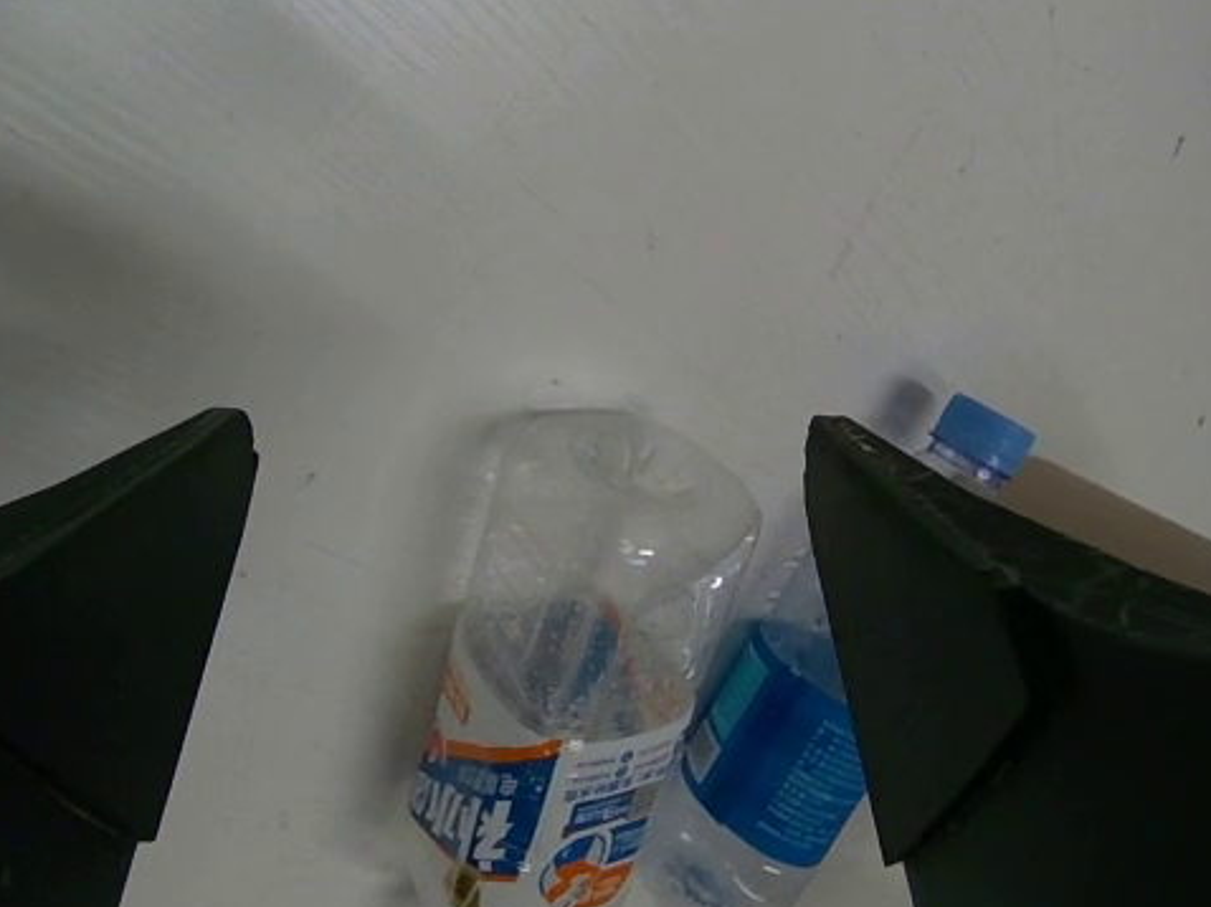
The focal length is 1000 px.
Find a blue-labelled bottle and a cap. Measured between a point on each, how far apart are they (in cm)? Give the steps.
Blue-labelled bottle: at (766, 789), depth ≈ 35.4 cm
Cap: at (974, 429), depth ≈ 35.5 cm
Gap in the image plane ≈ 14.9 cm
Depth gap = 35.5 - 35.4 = 0.1 cm
Straight-line distance = √(gap in the image plane² + depth gap²) = √(14.9² + 0.1²) = 14.9 cm
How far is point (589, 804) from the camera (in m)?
0.273
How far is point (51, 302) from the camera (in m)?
0.208
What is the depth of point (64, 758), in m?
0.096
